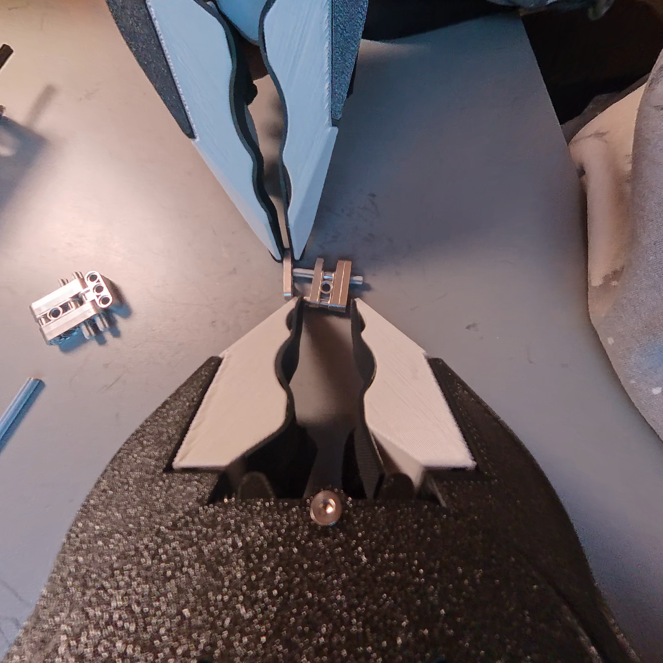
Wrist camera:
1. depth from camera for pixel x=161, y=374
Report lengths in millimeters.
147 millimeters
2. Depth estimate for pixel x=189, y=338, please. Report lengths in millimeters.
152 millimeters
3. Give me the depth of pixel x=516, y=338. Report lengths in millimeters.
152 millimeters
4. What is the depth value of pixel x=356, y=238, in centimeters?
16.7 centimeters
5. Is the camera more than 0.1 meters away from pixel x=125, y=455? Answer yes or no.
No
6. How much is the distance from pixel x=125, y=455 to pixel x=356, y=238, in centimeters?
14.7 centimeters
